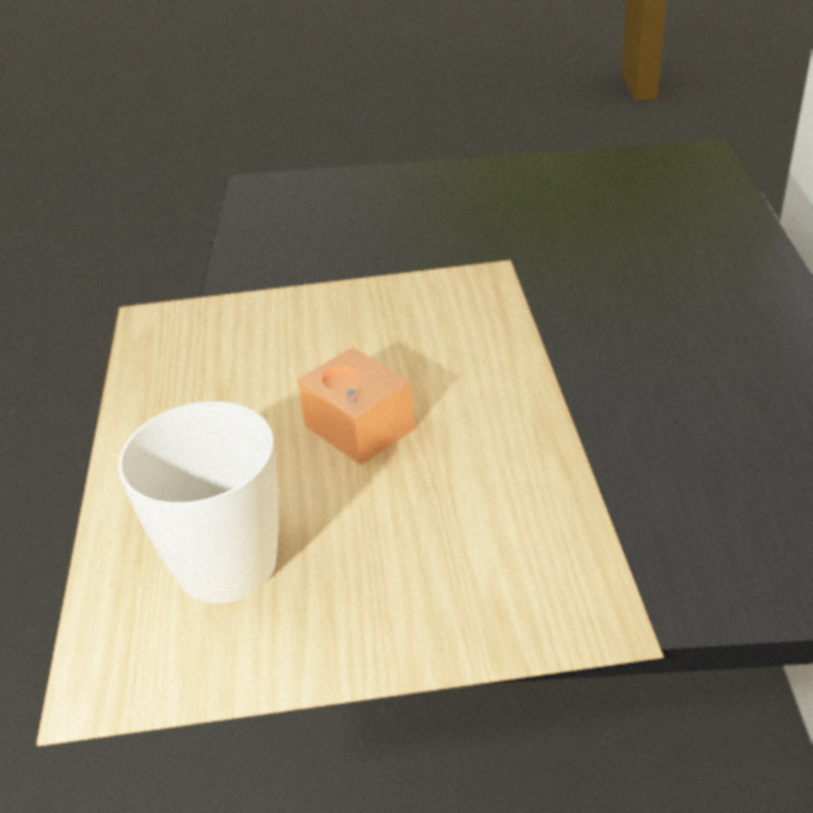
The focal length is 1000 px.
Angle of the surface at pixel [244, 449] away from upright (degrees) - 6°
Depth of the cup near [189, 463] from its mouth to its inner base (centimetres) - 10.0 centimetres
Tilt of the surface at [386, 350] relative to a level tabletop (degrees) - 0°
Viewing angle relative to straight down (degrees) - 51°
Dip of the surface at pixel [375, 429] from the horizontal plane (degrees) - 90°
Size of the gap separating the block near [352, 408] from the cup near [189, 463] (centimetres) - 8.8 centimetres
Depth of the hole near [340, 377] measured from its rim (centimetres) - 0.6 centimetres
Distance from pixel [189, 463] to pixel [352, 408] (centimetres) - 12.9 centimetres
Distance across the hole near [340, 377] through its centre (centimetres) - 2.9 centimetres
